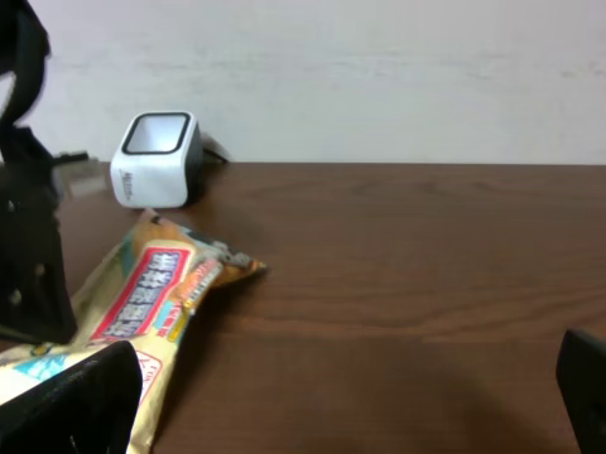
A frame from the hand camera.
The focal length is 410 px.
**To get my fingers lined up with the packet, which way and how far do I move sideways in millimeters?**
Left 150 mm

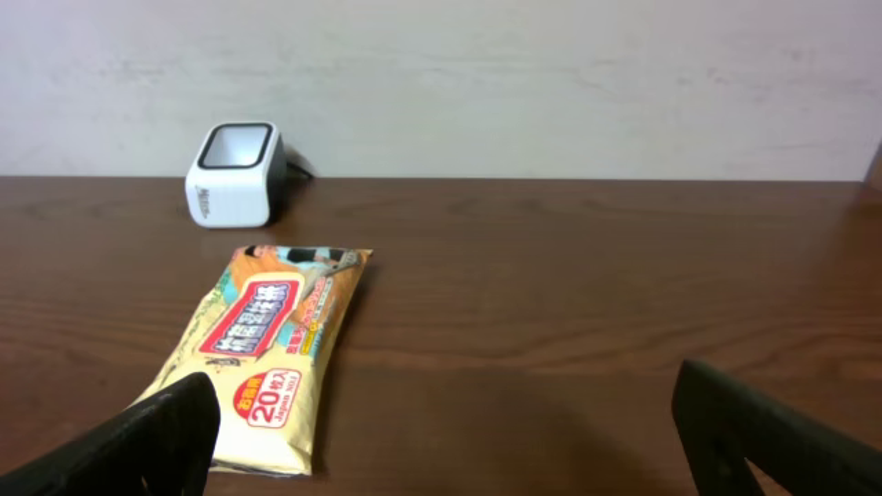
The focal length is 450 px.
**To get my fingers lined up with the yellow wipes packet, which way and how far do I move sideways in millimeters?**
Left 117 mm

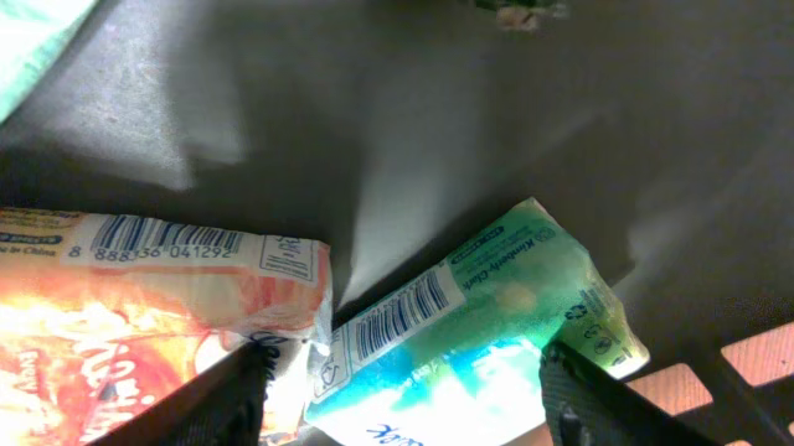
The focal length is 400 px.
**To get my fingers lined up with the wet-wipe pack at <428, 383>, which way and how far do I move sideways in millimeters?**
Right 8 mm

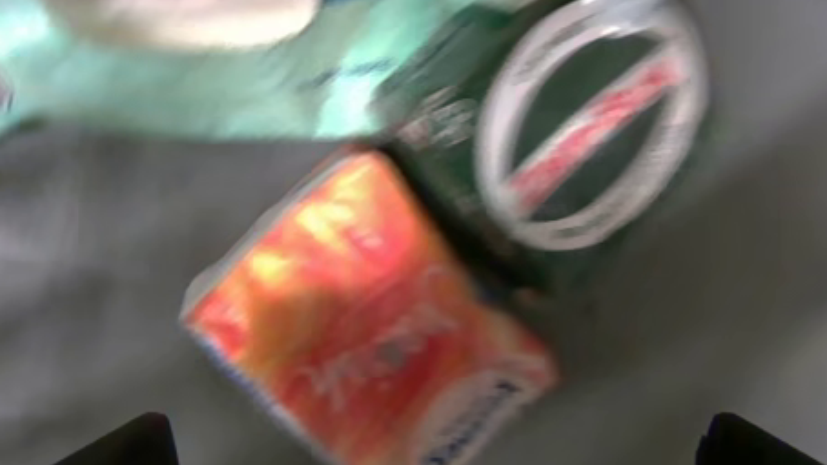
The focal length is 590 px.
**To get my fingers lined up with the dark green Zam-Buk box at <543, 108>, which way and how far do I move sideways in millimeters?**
Right 23 mm

